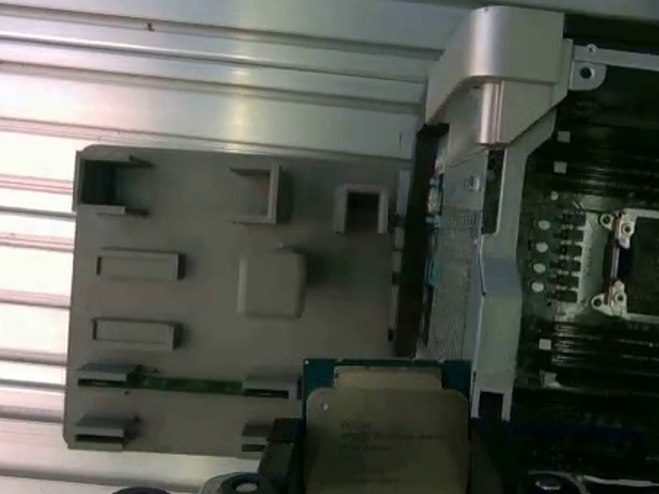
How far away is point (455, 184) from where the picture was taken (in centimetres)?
30.9

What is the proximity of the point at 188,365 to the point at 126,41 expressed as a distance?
22.8 cm

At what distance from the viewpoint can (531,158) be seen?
38.0 centimetres

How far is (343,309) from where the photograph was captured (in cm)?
39.8

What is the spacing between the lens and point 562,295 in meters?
0.382

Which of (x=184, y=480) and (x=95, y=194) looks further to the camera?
(x=184, y=480)

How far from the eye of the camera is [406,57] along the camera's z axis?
1.304 ft

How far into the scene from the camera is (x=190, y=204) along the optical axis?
0.395 metres

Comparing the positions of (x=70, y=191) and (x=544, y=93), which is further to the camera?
(x=70, y=191)

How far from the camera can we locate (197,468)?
408 millimetres

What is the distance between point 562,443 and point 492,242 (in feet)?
0.611

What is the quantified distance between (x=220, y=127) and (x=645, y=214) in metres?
0.295

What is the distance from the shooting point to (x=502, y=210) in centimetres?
24.7

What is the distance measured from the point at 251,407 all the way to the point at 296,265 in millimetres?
178

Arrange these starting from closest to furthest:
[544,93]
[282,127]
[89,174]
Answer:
[544,93], [89,174], [282,127]

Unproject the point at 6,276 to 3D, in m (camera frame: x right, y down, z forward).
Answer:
(-0.223, 0.020, 0.405)

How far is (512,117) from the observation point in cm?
23.5

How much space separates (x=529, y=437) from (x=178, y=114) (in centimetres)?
31.8

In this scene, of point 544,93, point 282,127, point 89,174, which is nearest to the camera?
point 544,93

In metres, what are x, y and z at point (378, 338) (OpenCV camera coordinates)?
(0.034, 0.063, 0.398)

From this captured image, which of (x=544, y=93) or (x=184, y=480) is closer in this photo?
(x=544, y=93)

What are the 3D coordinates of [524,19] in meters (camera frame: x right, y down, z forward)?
(0.080, -0.093, 0.229)

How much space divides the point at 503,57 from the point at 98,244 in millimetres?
292
